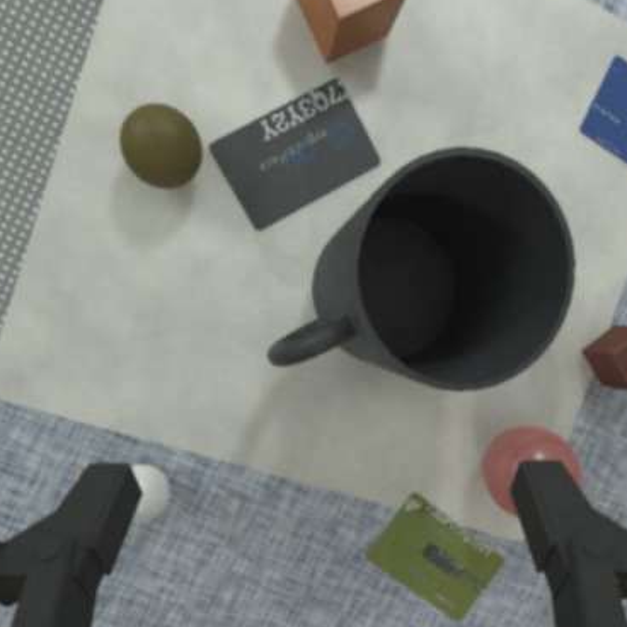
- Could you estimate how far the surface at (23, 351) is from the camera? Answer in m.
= 0.266
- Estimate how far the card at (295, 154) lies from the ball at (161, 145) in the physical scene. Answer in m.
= 0.078
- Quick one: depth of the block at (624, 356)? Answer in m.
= 0.279
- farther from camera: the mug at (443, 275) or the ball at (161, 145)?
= mug
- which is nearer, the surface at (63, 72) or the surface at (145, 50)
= surface at (145, 50)
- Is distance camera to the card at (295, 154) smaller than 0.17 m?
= No.
